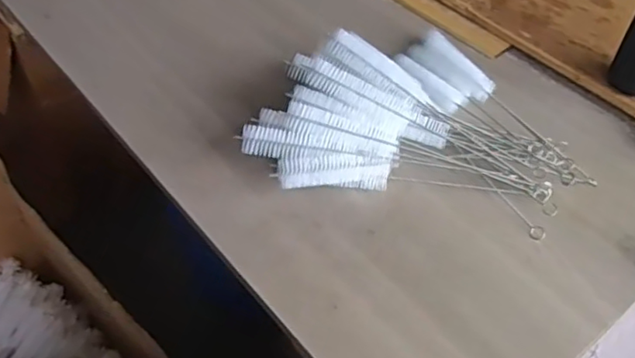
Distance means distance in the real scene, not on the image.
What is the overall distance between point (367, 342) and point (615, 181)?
1.253ft

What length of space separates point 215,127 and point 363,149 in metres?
0.216

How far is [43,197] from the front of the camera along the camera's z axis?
1.475 meters

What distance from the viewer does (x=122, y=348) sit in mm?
1169

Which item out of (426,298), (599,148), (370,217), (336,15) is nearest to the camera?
(426,298)

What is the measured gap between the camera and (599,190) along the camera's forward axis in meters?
0.715

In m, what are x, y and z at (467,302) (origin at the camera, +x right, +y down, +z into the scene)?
(0.155, 0.127, 0.613)

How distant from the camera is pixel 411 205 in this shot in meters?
0.699

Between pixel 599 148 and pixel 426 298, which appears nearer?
pixel 426 298

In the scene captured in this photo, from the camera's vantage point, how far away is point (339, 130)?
69.9 centimetres

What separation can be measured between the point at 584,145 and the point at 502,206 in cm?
16.7

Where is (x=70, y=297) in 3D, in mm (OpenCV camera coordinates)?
(-503, 244, 1284)

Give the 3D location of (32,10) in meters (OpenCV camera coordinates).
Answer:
(-0.412, -0.245, 0.924)

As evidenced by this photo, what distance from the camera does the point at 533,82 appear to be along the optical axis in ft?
2.882

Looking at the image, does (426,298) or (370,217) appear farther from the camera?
(370,217)

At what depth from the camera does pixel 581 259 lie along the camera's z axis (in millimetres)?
648

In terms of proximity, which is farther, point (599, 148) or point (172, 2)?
point (172, 2)

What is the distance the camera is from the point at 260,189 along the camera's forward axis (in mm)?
725

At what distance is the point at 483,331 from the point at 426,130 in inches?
10.07

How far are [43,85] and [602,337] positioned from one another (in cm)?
118.8

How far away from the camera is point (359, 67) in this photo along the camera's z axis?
729 mm

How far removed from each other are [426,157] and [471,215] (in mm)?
92

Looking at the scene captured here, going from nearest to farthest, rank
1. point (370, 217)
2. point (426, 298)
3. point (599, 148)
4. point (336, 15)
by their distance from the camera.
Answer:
1. point (426, 298)
2. point (370, 217)
3. point (599, 148)
4. point (336, 15)
